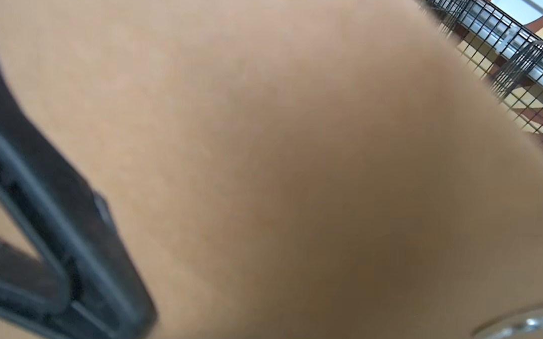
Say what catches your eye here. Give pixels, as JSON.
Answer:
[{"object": "round clasp", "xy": [530, 324]}]

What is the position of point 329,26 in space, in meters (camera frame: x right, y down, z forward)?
(0.007, -0.017, 0.043)

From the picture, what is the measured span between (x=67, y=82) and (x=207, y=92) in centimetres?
2.4

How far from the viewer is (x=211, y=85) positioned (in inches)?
1.95

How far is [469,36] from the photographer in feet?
1.487

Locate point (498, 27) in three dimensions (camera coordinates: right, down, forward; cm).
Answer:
(28.4, -16.5, 40.9)

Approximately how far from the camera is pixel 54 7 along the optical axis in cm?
5.3

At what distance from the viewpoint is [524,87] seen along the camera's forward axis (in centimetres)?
41.7

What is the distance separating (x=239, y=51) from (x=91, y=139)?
0.031 metres

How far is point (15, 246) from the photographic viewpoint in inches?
2.92

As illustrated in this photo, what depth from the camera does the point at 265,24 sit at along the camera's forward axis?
0.045m

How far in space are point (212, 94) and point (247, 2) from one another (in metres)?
0.013

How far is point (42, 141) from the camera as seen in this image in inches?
2.47

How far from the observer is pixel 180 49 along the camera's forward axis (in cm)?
4.9
